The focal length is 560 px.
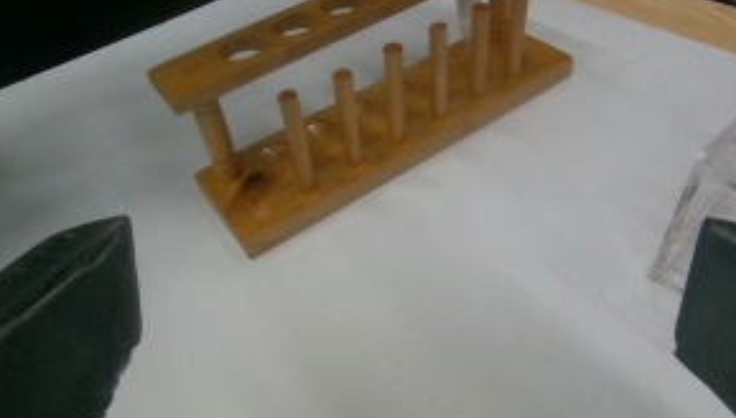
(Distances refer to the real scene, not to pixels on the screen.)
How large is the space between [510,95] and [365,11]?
0.110 meters

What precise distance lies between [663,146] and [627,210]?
0.057m

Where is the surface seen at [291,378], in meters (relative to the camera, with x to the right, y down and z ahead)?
(-0.033, 0.073, 0.237)

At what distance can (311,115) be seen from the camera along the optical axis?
1.116ft

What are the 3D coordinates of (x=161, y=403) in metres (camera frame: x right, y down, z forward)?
(-0.088, 0.083, 0.234)

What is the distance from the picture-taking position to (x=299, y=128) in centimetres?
26.6

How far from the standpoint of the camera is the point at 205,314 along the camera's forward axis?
0.265m

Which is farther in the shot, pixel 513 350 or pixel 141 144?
pixel 141 144

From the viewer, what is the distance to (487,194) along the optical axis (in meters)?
0.302

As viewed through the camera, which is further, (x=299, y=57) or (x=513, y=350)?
(x=299, y=57)

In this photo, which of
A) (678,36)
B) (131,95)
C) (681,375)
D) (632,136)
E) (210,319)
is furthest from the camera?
(131,95)

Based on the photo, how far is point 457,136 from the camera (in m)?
0.330

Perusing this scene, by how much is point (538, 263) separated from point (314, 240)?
113 millimetres

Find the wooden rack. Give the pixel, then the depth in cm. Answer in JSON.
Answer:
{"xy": [373, 93], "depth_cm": 35.0}

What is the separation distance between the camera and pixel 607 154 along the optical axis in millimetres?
314

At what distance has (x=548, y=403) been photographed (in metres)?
0.219

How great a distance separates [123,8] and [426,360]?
56.8 centimetres

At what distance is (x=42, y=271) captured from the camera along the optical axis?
0.222 feet
